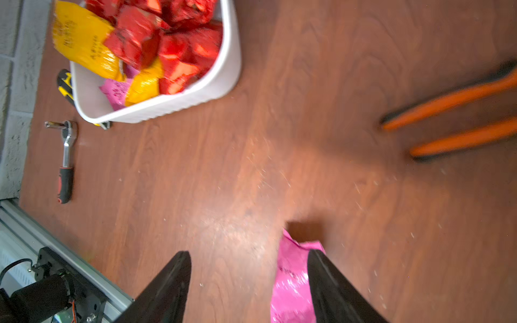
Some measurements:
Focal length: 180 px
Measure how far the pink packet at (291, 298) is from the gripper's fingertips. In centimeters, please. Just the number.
11.8
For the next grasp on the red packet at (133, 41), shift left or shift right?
left
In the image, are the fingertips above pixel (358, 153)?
no
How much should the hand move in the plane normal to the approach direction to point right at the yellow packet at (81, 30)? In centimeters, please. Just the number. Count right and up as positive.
-21.0, 12.0
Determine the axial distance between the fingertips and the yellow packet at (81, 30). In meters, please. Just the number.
0.200
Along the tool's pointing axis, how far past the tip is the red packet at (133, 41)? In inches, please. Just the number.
6.0
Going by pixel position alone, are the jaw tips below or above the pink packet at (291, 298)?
above
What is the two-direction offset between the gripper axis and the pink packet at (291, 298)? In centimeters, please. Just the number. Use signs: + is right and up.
3.9, -10.4
